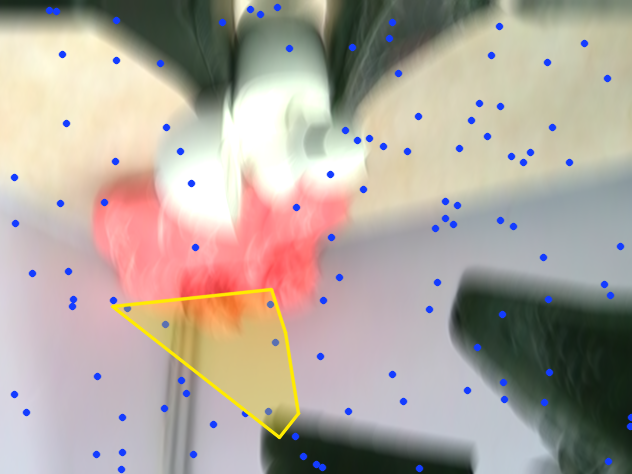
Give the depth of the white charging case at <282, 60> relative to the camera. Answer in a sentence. I'd estimate 108mm.
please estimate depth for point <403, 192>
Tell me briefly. Somewhere near 705mm.
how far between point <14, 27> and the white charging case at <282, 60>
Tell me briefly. Straight line: 423mm.
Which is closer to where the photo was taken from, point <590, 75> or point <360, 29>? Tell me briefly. Looks like point <360, 29>.
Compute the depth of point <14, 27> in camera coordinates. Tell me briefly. Roughly 428mm from the viewpoint.
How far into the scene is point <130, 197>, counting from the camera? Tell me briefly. Estimated at 636mm.
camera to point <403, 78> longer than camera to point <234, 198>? yes
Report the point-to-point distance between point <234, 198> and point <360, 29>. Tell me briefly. Somewhere around 49mm.
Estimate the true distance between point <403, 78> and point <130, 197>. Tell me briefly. About 334mm.
